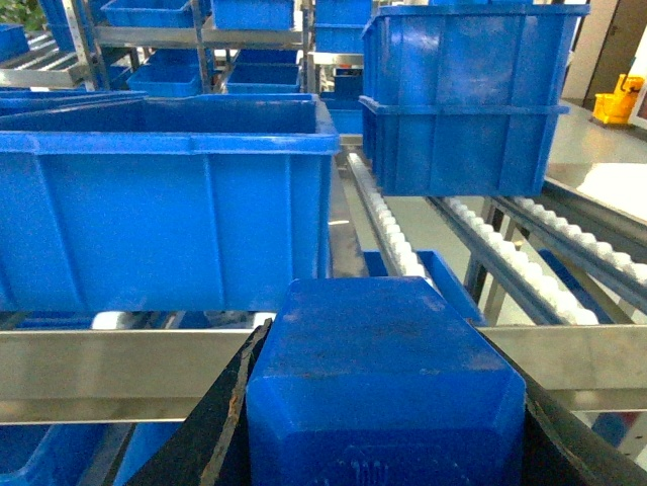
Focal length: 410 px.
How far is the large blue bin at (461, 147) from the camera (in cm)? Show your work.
Real size: about 16.8 cm
Endpoints: (459, 194), (463, 106)
Apparent size = sqrt((463 - 459)^2 + (194 - 106)^2) = 88 px
Depth = focal length * real size / apparent size = 410 * 16.8 / 88 = 78.3 cm
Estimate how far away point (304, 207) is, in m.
0.366
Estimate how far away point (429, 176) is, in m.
0.807
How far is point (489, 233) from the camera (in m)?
0.633
